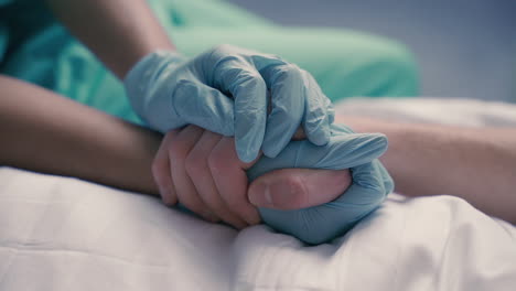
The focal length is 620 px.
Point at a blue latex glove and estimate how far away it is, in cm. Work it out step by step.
Location: (230, 98)
Endpoints: (125, 81), (332, 114)
Span in pixels = sqrt((332 - 125)**2 + (114 - 81)**2) = 210 px
True span ~ 14.5 cm
Depth = focal length * true span / span in pixels = 620 * 14.5 / 210 = 42.8 cm
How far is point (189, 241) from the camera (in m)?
0.419
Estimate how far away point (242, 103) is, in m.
0.408
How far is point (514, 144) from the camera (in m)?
0.478
